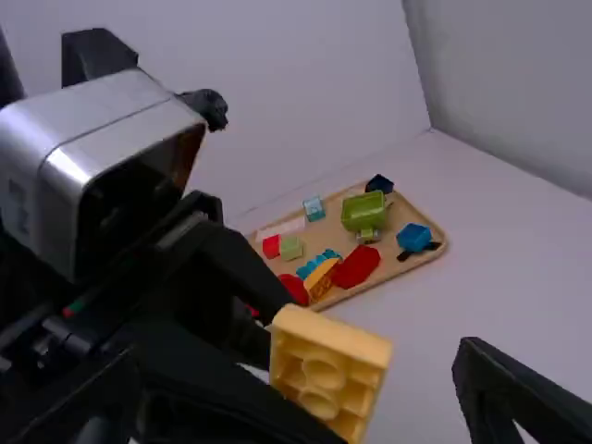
| sideways offset of the lighter yellow block @ 329,364 from fingertips (millimeters; positive means right) | +8 |
| the lighter yellow block @ 329,364 vertical alignment error from the tool axis, hand camera (millimeters; count down as positive) | +5 |
